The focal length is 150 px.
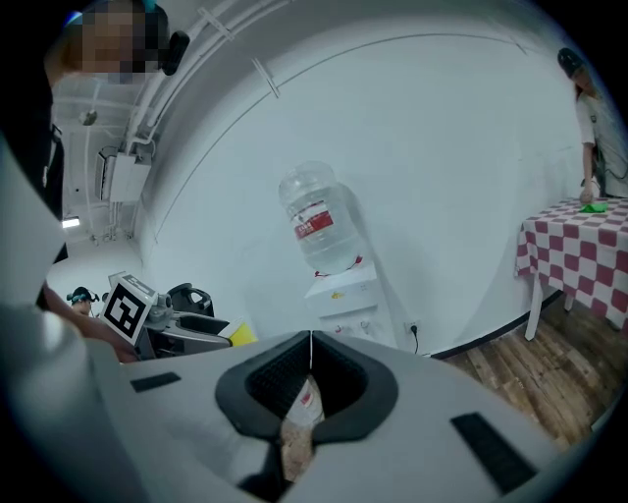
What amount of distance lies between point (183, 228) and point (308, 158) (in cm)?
142.7

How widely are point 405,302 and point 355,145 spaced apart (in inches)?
32.57

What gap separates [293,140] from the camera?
706 millimetres

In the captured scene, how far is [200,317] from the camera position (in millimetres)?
226

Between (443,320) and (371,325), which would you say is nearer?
(371,325)

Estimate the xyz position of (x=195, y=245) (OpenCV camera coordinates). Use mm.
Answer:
(-1115, -66, 1175)

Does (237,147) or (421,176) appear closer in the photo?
(421,176)

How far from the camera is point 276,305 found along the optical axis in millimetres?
971

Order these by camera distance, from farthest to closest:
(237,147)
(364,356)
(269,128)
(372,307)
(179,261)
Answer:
(179,261), (237,147), (269,128), (372,307), (364,356)

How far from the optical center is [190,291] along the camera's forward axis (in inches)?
23.49

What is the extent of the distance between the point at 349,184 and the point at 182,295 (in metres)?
0.974

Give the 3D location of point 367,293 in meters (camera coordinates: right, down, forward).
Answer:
(0.177, 0.137, 0.472)

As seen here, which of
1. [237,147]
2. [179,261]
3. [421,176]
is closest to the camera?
[421,176]

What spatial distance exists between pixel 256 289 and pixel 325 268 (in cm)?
63.6

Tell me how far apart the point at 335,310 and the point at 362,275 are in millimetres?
165

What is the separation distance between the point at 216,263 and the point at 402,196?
138.1cm

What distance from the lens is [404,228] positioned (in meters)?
0.626

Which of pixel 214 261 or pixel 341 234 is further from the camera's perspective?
pixel 214 261

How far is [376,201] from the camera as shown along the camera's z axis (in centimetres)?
64.7

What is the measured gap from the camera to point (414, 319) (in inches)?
26.92

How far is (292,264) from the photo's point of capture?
0.861 meters

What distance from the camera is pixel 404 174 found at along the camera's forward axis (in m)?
0.576

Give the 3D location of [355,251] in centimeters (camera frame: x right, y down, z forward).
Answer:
(16.0, -0.1, 56.8)
